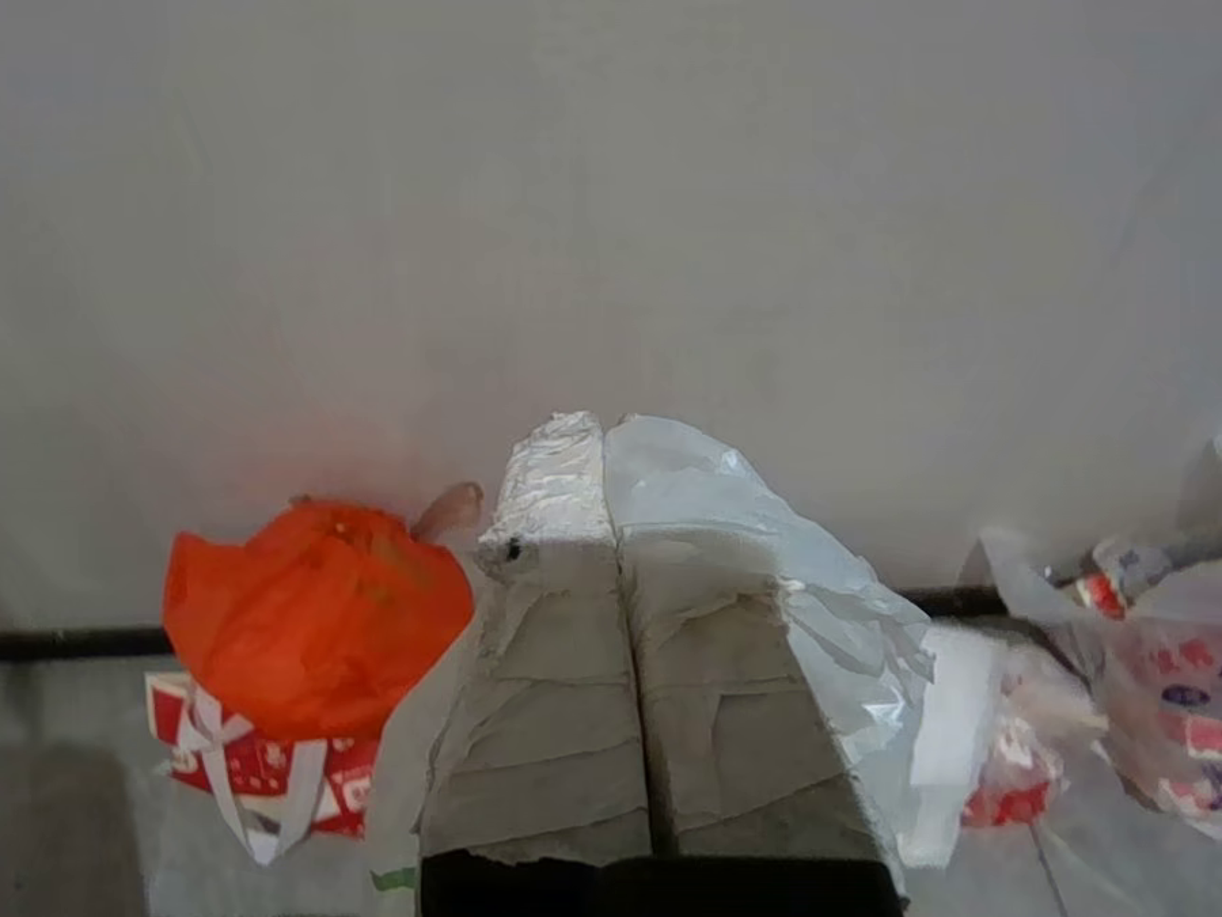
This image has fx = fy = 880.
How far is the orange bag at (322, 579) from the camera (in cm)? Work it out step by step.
Actual size ≈ 19.2 cm
Opposite edges: (223, 704), (377, 511)
Size in pixels = √((377 − 223)² + (704 − 511)²) = 247 px
Distance = focal length × actual size ÷ size in pixels = 880 × 19.2 ÷ 247 = 68.4 cm
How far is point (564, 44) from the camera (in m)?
0.486
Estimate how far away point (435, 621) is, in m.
0.704
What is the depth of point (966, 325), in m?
0.654
